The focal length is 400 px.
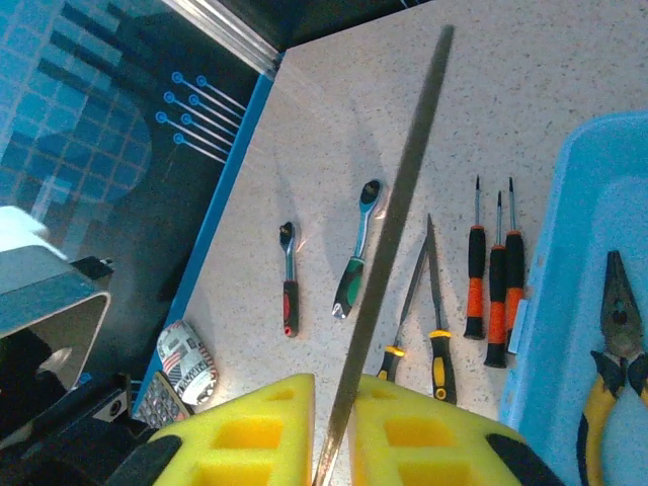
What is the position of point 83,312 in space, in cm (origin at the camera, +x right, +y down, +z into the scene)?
(-6.5, 1.7, 10.5)

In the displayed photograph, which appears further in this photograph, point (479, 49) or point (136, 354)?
point (136, 354)

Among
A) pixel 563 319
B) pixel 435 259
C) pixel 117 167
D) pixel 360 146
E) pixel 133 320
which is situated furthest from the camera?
pixel 133 320

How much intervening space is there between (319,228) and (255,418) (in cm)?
42.2

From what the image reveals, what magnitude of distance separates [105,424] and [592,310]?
284 millimetres

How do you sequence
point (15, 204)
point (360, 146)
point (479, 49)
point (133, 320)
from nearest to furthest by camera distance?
point (479, 49), point (360, 146), point (15, 204), point (133, 320)

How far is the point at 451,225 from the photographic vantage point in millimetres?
363

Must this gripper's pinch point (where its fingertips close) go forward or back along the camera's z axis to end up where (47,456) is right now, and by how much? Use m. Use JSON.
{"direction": "forward", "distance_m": 0.019}

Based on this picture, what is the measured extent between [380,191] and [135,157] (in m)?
0.442

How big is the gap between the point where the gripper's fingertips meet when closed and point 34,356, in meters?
0.076

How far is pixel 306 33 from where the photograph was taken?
658 millimetres

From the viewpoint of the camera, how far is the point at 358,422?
6.8cm

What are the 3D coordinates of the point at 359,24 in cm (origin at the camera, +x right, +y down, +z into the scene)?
(5.0, -32.2, 57.0)

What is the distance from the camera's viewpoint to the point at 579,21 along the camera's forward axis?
339 millimetres

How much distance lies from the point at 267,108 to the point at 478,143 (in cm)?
42.1

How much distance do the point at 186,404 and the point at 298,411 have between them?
1.795ft

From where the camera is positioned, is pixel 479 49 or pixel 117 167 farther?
pixel 117 167

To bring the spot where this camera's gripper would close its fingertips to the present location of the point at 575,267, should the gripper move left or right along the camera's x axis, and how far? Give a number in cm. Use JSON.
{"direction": "right", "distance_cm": 16.4}

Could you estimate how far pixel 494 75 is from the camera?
1.250ft

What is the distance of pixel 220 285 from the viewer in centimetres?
60.8

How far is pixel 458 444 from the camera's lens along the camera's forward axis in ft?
0.200

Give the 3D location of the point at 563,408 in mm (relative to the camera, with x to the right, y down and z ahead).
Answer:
(155, 105, 255)

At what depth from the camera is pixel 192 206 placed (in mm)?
722

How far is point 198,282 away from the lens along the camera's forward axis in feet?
2.151

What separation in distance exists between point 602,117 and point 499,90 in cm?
15.7

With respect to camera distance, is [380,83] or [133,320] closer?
[380,83]

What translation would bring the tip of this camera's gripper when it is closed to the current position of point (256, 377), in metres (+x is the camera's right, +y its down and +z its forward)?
(-0.085, 0.124, 0.390)
